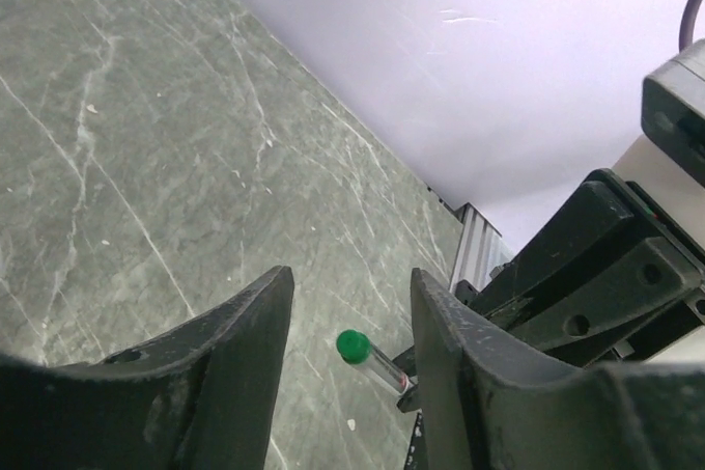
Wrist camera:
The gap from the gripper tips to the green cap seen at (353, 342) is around 2.1 centimetres.
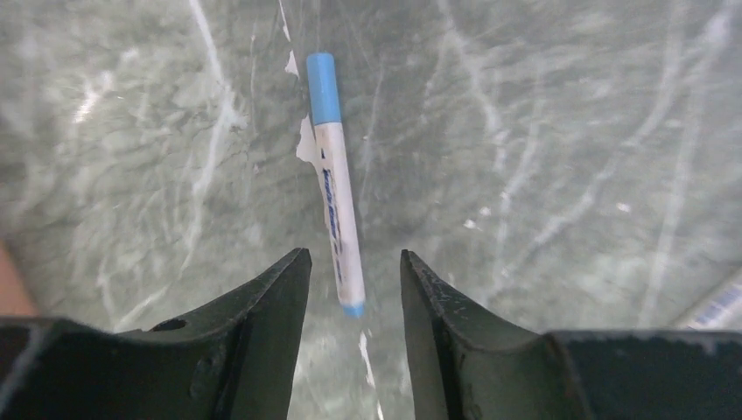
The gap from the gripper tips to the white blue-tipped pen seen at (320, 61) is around 8.8 centimetres.
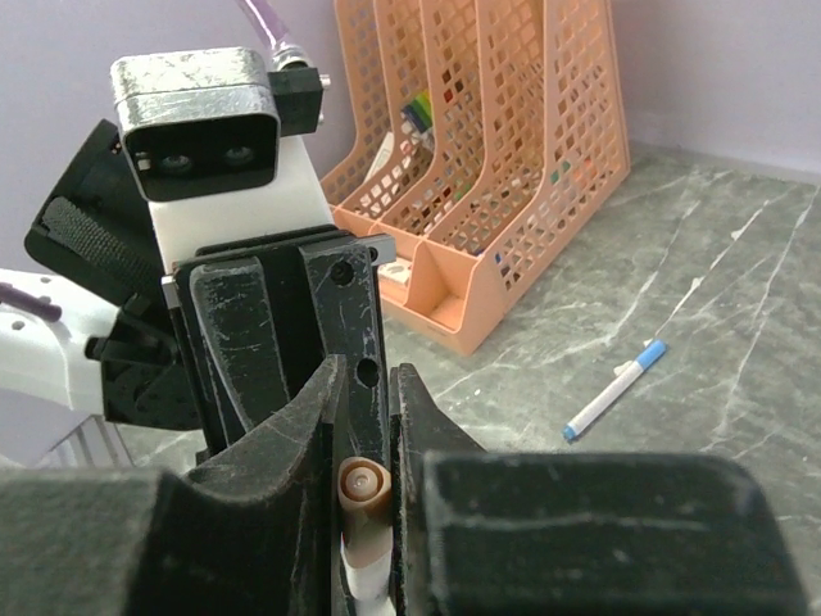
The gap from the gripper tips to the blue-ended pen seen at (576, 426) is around 37.9 centimetres.
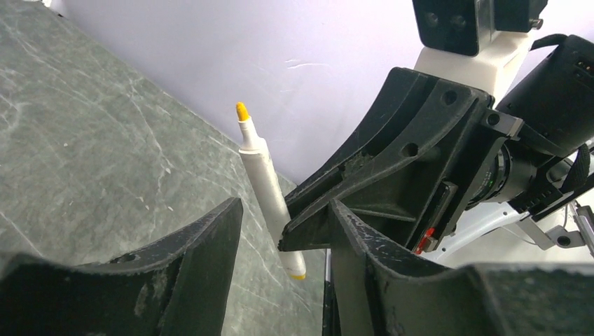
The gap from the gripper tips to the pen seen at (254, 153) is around 3.7 centimetres.
